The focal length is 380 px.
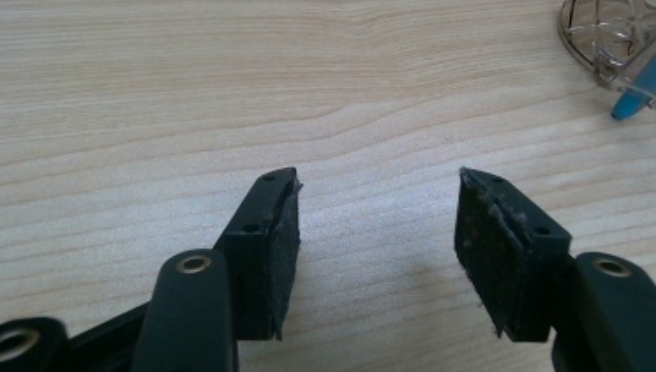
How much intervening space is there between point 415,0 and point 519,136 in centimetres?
8.5

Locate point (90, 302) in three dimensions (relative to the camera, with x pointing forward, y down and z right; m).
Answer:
(0.108, 0.032, -0.065)

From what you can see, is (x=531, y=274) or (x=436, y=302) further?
(x=436, y=302)

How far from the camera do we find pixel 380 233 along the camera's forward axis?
121mm

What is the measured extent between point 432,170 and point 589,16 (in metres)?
0.10

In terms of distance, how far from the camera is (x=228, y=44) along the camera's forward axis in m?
0.16

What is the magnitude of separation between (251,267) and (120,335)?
0.078 ft

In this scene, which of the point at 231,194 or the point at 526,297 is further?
the point at 231,194

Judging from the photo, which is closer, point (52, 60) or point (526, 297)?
point (526, 297)

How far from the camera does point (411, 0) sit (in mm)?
180

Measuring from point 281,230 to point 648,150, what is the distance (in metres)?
0.15

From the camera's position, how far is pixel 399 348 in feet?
0.34

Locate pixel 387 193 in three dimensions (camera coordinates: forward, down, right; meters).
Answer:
(0.128, 0.002, 0.020)

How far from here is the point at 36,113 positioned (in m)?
0.14

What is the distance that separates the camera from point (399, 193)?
0.13m

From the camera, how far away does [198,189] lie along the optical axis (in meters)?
0.13

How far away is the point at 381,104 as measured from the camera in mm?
147
